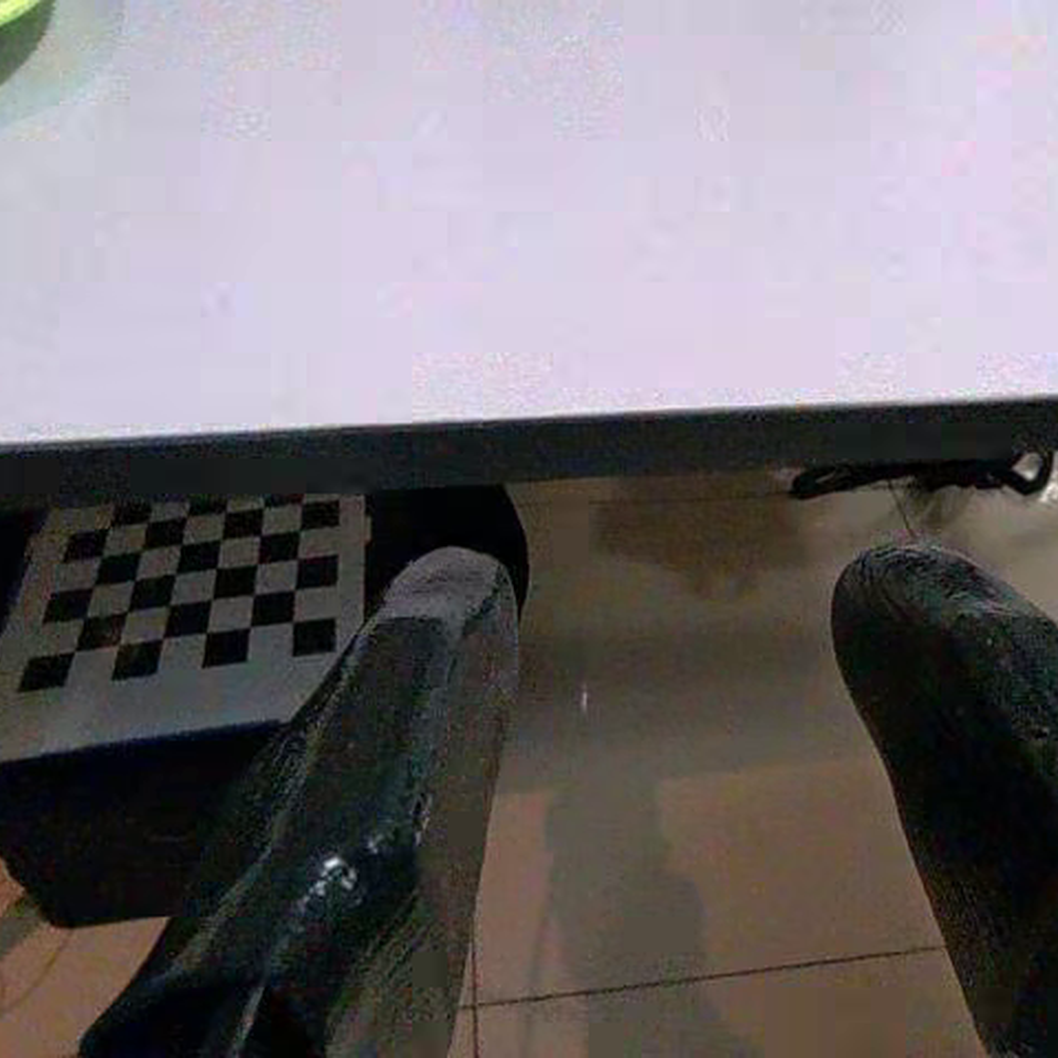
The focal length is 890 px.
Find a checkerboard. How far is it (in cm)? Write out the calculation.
Position in the image: (166, 618)
Opposite edges: (0, 638), (362, 603)
Size in pixels = sqrt((362 - 0)**2 + (638 - 603)**2) = 364 px
True size ~ 26.3 cm
Distance from the camera = focal length * true size / size in pixels = 890 * 26.3 / 364 = 64.3 cm
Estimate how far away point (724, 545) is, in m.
1.052
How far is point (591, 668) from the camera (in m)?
0.935
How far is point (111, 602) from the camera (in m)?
0.662
